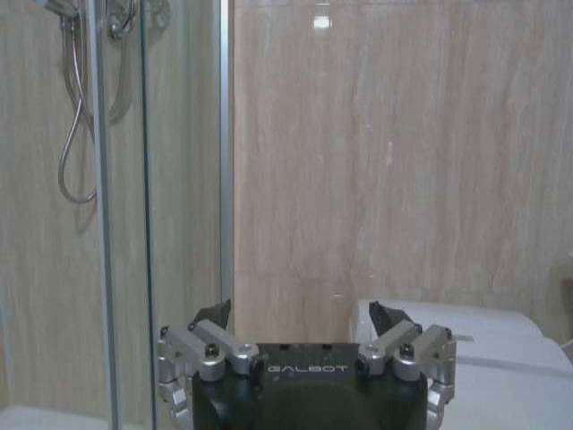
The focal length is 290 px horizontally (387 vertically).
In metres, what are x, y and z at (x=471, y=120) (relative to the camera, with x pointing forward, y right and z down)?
(0.783, 0.491, -0.203)

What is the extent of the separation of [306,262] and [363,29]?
526 mm

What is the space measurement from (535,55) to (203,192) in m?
0.93

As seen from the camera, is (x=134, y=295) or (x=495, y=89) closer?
(x=495, y=89)

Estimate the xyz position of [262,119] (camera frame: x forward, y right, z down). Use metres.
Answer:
(0.865, -0.083, -0.225)

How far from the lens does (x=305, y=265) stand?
0.89 meters

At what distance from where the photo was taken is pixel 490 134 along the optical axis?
30.74 inches

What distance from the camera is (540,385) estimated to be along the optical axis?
0.52 metres

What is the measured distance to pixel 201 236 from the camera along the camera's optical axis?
84.8 cm

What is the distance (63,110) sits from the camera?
0.94 metres

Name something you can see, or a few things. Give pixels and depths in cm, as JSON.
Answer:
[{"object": "toilet lid", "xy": [501, 377], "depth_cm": 53.3}]

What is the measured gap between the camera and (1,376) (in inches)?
40.66

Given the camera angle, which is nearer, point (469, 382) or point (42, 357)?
point (469, 382)

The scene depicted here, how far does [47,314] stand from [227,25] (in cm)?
95.6

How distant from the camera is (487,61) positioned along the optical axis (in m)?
0.77

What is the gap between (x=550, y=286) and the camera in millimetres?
802

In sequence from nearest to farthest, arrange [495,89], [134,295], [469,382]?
1. [469,382]
2. [495,89]
3. [134,295]

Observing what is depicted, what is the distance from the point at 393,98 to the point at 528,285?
547mm
